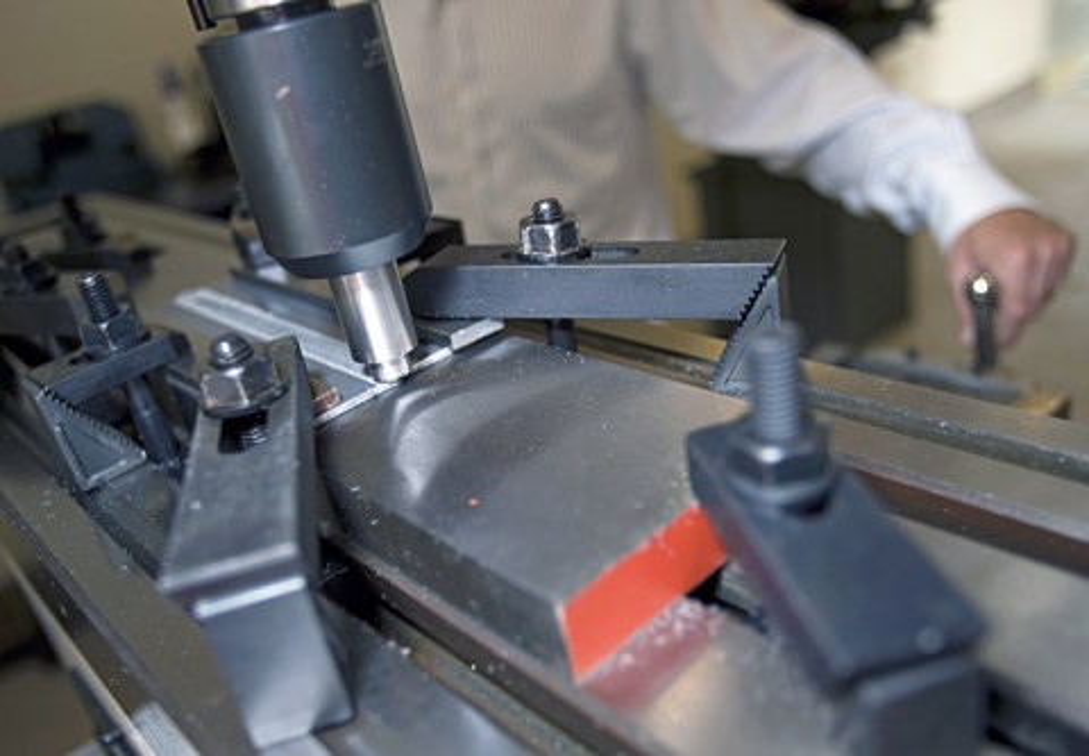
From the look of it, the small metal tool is 0.878 m from the camera.
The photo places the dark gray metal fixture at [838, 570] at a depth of 0.411 m.
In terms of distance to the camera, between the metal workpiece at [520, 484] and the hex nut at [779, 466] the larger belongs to the metal workpiece.
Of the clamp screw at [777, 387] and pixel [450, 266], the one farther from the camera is pixel [450, 266].
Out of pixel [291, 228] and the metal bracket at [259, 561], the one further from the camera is pixel [291, 228].
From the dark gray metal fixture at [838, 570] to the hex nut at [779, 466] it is 0.037 m.
